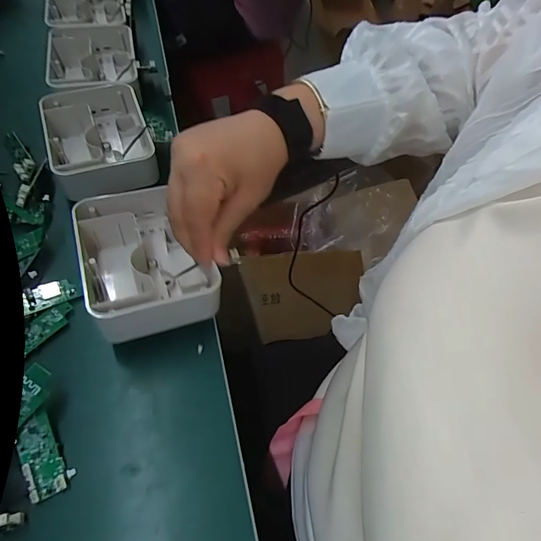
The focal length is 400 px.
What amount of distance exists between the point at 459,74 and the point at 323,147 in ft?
0.396

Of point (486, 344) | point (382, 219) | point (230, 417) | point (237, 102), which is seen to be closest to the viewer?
point (486, 344)

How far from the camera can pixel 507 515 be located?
6.41 inches

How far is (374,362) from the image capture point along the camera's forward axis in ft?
0.849

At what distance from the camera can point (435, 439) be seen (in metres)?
0.206

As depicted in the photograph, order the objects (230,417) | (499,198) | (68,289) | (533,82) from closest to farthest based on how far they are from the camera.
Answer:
1. (499,198)
2. (533,82)
3. (230,417)
4. (68,289)

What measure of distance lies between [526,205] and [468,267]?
4.0 centimetres

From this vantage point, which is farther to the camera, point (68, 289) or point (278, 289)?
point (278, 289)

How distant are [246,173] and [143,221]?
0.137 m

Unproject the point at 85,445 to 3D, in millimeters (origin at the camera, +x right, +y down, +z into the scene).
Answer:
(-137, 130, 296)

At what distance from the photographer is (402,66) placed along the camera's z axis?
0.317m

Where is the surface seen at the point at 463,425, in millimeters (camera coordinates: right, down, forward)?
(94, 75, 194)

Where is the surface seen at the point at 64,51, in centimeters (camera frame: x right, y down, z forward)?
(-25.7, -27.3, 49.9)

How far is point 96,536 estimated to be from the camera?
265 mm

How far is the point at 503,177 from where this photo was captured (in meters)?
0.209

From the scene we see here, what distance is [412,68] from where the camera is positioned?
31.5cm

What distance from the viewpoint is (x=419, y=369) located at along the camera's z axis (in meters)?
0.229

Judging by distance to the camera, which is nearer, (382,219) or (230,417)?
(230,417)

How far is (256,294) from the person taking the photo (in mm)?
726

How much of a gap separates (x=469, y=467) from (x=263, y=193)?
0.720ft

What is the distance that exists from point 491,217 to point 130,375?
0.914 feet

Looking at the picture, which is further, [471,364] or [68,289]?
[68,289]

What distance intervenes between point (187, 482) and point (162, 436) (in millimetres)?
37
